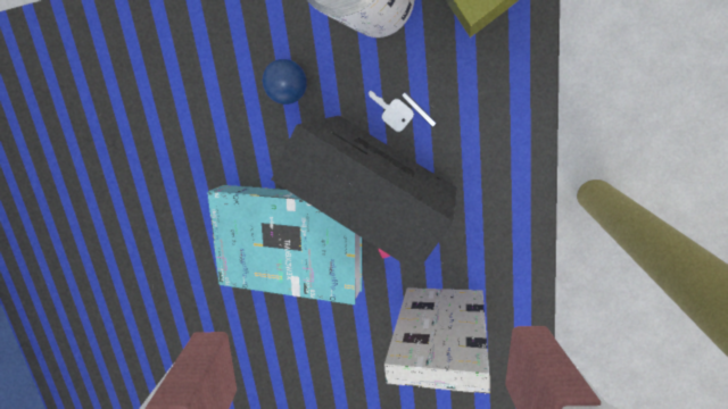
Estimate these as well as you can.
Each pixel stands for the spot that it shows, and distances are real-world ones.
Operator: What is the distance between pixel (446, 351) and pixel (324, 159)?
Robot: 0.189 meters.
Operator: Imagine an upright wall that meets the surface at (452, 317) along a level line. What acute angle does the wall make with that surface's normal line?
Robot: 90 degrees.
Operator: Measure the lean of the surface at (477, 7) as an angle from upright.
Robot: 90 degrees.
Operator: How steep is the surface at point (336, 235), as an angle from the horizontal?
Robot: 0 degrees.
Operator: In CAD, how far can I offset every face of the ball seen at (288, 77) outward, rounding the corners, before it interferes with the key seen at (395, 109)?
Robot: 0.062 meters.
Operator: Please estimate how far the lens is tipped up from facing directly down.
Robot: 23 degrees.
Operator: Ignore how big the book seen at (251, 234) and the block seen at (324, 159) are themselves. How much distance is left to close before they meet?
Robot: 0.009 meters.
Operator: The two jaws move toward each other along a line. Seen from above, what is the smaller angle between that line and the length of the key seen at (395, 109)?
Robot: 39 degrees.
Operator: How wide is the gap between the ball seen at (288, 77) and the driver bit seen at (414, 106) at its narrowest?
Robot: 0.095 meters.
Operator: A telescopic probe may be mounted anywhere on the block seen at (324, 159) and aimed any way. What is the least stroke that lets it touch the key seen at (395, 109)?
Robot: 0.018 meters.
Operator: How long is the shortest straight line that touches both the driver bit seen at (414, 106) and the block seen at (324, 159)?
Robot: 0.039 meters.
